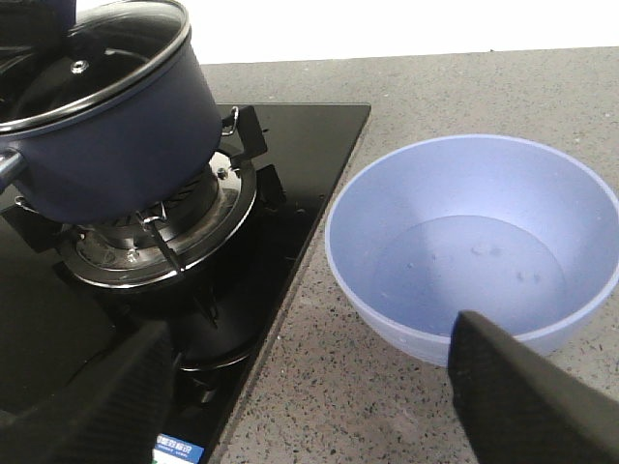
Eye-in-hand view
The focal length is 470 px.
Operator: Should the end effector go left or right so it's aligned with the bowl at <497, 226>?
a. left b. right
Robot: b.
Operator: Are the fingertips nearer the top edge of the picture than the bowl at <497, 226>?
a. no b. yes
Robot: a.
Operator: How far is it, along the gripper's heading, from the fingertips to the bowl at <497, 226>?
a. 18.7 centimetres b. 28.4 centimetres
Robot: a.
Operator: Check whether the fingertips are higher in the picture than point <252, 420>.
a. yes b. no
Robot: a.
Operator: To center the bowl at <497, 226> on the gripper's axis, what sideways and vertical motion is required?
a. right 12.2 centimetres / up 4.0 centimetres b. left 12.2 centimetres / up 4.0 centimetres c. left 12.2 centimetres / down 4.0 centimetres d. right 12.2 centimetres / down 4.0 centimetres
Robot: d.
